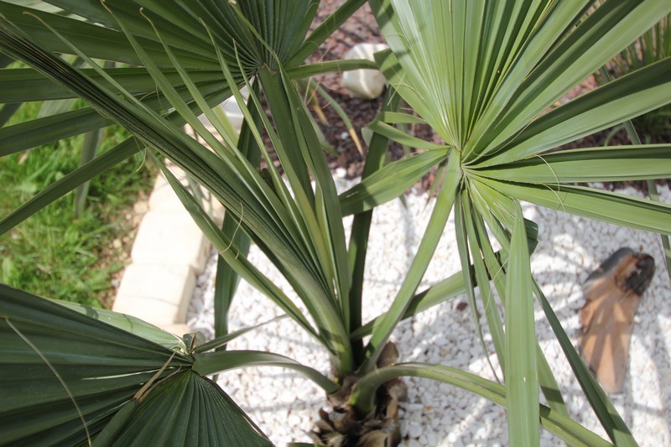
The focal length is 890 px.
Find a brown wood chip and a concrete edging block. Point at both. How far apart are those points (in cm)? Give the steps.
Brown wood chip: at (612, 314), depth ≈ 136.4 cm
Concrete edging block: at (156, 293), depth ≈ 134.1 cm
Offset in the image plane ≈ 69.3 cm
Depth offset = 136.4 - 134.1 = 2.3 cm
Distance = √(offset in the image plane² + depth offset²) = √(69.3² + 2.3²) = 69.3 cm
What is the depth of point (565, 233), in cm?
146.1
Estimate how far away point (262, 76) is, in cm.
94.7
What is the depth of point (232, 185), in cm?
84.6
